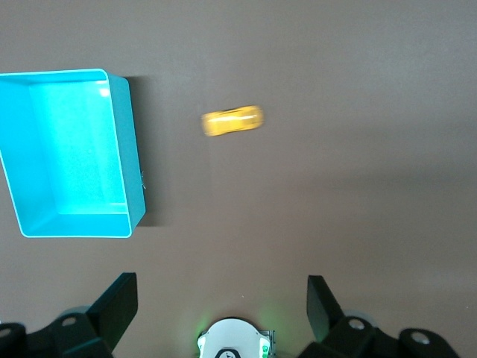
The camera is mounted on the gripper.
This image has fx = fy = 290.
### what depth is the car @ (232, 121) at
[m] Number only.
0.604

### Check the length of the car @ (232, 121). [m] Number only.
0.128

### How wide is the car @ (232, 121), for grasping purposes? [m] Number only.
0.046

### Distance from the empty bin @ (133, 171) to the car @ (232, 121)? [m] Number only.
0.238

